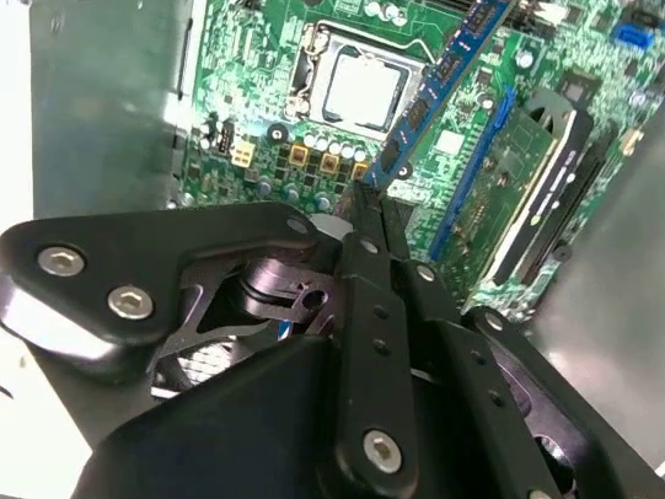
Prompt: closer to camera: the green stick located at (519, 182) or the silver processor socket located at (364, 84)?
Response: I'd say the green stick.

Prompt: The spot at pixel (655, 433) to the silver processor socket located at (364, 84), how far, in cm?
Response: Around 20.9 cm, point to point.

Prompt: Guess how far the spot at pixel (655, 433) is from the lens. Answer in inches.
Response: The depth is 8.0 in.

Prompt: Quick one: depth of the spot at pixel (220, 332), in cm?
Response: About 10.9 cm.

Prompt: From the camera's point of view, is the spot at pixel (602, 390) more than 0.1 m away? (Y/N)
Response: Y

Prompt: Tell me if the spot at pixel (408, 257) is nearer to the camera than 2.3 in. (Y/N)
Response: N

